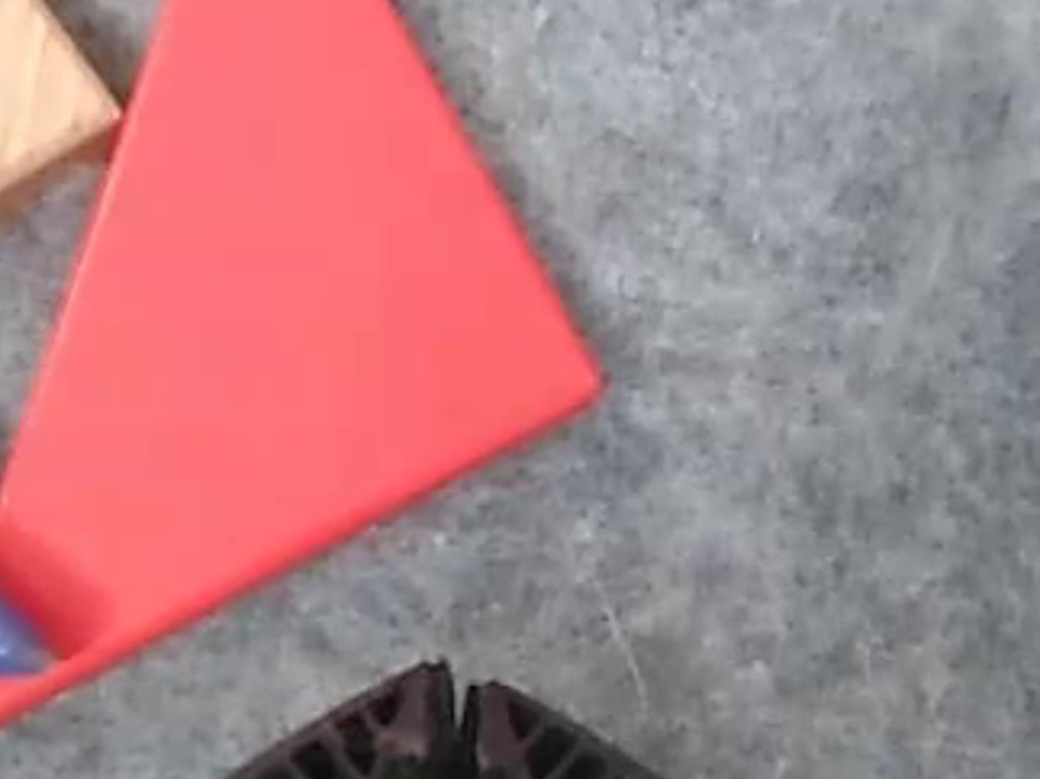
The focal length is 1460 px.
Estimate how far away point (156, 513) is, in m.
0.133
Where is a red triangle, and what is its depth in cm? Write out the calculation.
Location: (317, 320)
Opposite edges: (80, 264), (552, 424)
Size in the image = √((552 - 80)² + (424 - 264)²) = 498 px
Actual size ≈ 4.6 cm
Depth = focal length · actual size / size in the image = 1460 · 4.6 / 498 = 13.5 cm
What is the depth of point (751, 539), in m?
0.140
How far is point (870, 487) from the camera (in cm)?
14.1
